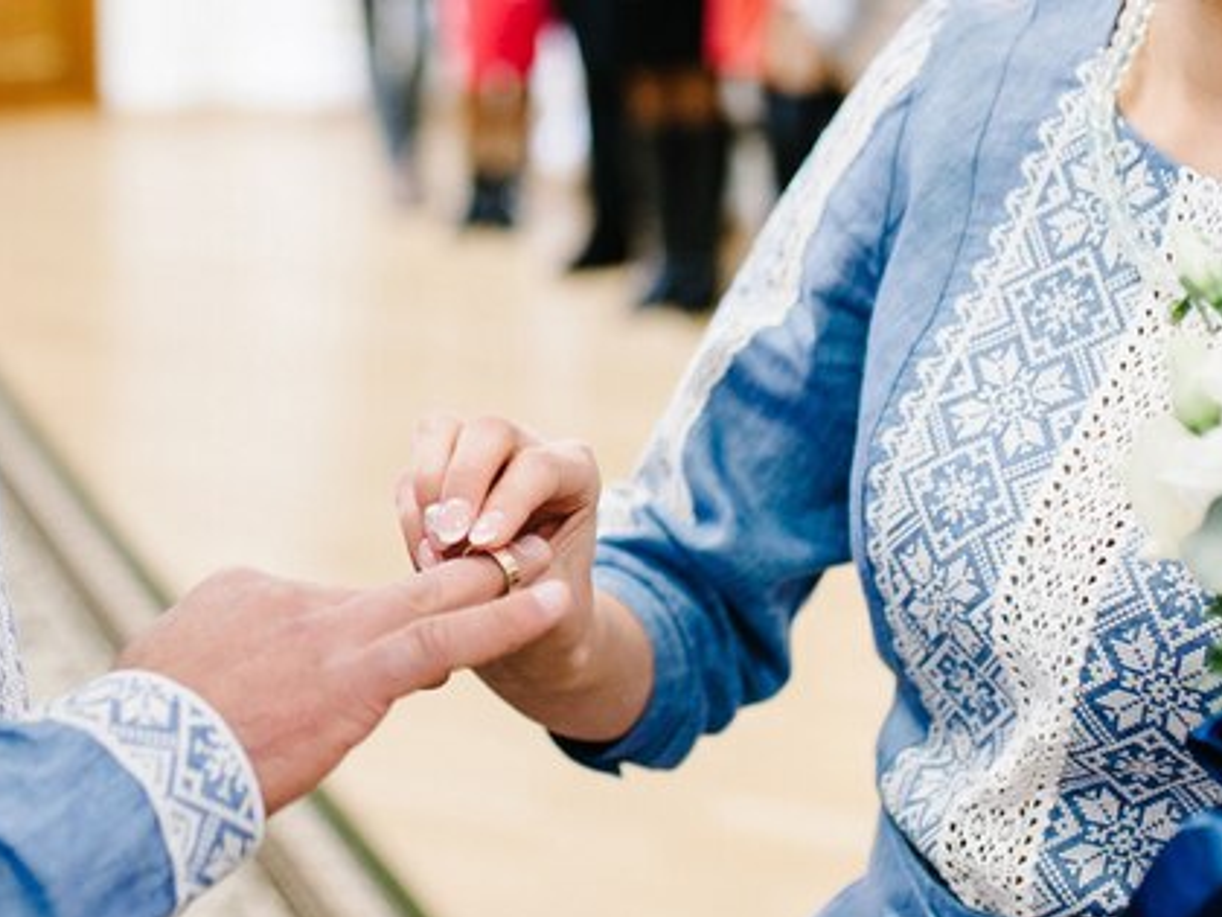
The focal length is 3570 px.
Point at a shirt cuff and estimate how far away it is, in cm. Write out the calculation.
Position in the image: (176, 769)
Opposite edges: (106, 676), (242, 860)
Size in the image = √((242 - 106)² + (860 - 676)²) = 229 px
Physical size ≈ 9.2 cm
Distance = focal length · physical size / size in the image = 3570 · 9.2 / 229 = 143.4 cm
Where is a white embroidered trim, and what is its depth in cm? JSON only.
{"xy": [1051, 554], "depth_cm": 161.9}
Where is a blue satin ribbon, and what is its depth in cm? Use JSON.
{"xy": [1208, 915], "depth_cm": 143.5}
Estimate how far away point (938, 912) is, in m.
1.69
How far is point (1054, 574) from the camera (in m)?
1.62
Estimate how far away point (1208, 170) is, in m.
1.65
